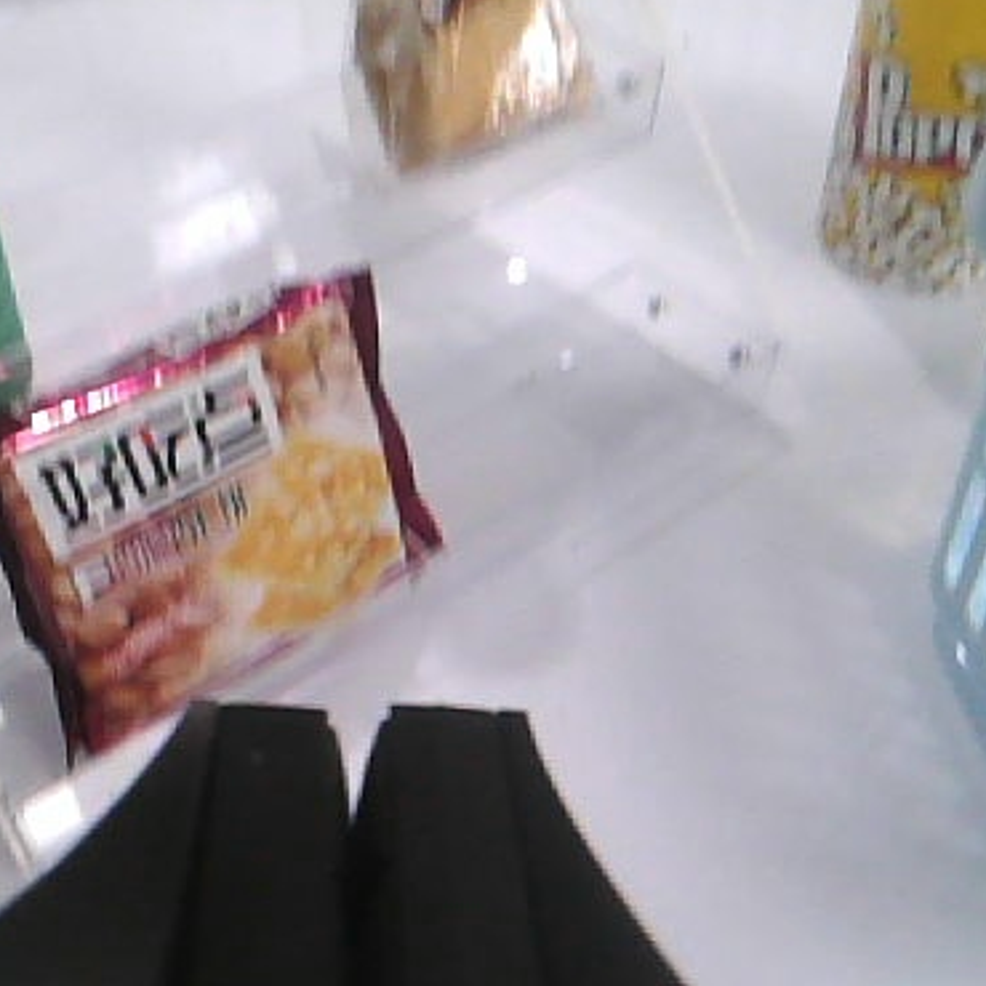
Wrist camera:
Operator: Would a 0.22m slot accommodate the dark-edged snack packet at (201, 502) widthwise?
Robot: Yep
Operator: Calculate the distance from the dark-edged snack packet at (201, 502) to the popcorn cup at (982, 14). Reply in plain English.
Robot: The dark-edged snack packet at (201, 502) and the popcorn cup at (982, 14) are 0.347m apart.
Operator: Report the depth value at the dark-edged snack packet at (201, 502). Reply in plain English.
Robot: The distance between the camera and the dark-edged snack packet at (201, 502) comes out to 0.389m.
